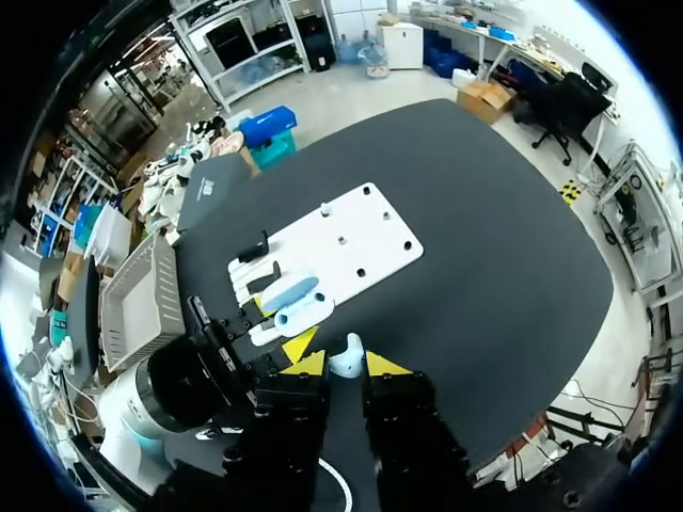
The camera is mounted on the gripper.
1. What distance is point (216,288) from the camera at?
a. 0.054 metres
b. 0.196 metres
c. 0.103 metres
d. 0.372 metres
d
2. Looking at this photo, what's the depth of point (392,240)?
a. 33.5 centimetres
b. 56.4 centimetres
a
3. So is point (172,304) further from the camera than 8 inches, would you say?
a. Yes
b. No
a
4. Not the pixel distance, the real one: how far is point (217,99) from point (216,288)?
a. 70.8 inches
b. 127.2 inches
b
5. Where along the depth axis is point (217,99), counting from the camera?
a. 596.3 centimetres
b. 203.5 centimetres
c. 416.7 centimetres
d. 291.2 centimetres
b
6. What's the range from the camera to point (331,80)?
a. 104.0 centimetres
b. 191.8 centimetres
b
